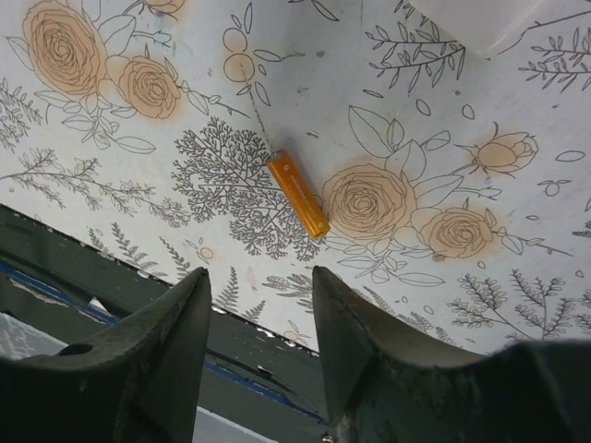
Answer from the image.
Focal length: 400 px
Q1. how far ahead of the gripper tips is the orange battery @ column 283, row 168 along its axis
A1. about 44 millimeters

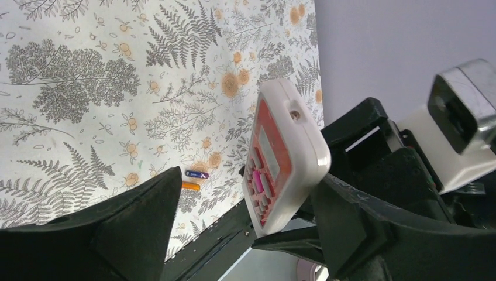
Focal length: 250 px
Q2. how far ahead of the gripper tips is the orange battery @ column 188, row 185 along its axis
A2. about 133 millimeters

